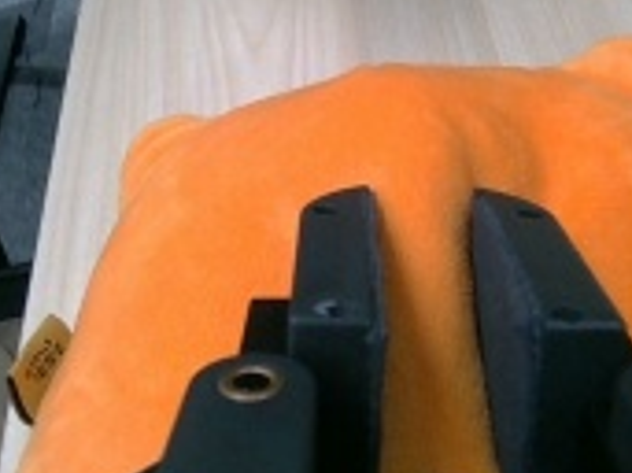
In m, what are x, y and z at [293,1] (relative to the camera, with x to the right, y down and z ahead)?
(-0.007, -0.082, 0.277)

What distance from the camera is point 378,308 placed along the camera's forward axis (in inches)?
3.14

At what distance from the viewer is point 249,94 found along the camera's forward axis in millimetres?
257

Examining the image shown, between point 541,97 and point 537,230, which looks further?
point 541,97

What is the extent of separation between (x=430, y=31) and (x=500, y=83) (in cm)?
10.3

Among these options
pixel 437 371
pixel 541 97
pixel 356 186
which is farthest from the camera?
pixel 541 97

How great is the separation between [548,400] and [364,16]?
0.675 feet

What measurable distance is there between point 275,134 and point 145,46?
16.0 centimetres

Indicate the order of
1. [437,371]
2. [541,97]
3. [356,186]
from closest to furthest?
1. [437,371]
2. [356,186]
3. [541,97]

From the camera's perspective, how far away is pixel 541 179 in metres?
0.138

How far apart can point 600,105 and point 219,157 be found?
0.072 m

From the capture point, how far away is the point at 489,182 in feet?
0.430

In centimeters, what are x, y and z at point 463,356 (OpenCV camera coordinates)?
(1.8, 1.4, 9.7)

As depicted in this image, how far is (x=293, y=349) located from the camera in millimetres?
78

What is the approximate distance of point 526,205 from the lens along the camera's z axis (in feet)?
0.355

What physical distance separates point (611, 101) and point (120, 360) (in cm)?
10.3

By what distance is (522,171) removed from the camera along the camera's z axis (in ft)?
0.448

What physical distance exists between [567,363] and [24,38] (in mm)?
1493

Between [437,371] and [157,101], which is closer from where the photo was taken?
[437,371]

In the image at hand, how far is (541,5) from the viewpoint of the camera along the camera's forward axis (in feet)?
0.819

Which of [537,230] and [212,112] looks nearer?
[537,230]

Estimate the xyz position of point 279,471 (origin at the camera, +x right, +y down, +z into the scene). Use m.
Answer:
(-0.003, 0.018, 0.062)

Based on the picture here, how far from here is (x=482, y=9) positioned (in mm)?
255
